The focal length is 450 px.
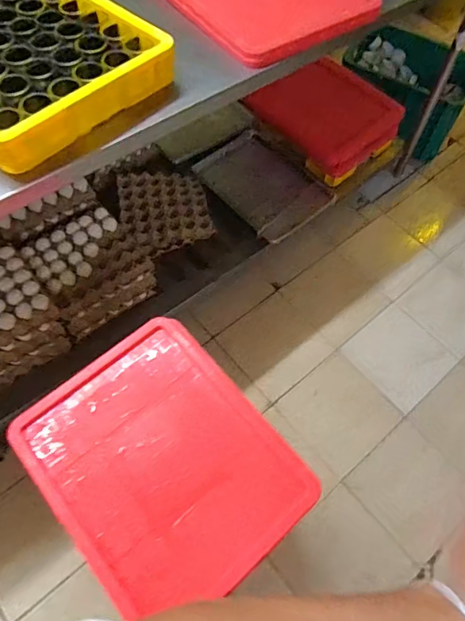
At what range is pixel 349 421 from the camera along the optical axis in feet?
4.790

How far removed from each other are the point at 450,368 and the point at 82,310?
1.226m

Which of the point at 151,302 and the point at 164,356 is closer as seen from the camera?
the point at 164,356

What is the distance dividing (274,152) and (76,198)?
0.808 meters

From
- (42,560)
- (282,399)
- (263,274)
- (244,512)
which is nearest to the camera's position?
(244,512)

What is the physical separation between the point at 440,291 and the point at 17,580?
64.43 inches

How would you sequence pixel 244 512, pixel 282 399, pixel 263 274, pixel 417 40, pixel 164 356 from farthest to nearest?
pixel 417 40, pixel 263 274, pixel 282 399, pixel 164 356, pixel 244 512

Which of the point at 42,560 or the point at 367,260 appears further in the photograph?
the point at 367,260

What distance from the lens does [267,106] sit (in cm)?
164.1

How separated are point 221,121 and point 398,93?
1017 mm

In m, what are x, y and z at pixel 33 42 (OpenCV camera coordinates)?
(-0.338, -0.456, 0.763)

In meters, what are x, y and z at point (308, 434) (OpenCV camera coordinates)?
(0.244, 0.400, 1.444)

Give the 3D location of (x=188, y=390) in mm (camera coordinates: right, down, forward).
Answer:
(-84, 153, 858)

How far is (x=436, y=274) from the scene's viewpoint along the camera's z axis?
171.9 cm

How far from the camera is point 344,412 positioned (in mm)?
1474

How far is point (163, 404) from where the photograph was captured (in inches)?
33.39

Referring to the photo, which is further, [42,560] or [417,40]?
[417,40]

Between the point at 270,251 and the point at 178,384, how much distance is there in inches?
36.32

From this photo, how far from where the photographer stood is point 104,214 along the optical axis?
1.394 meters

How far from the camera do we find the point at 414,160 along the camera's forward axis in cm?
212.5

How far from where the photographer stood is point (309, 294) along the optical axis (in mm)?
1716

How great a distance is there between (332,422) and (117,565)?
35.52 inches

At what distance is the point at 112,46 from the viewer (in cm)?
78.6
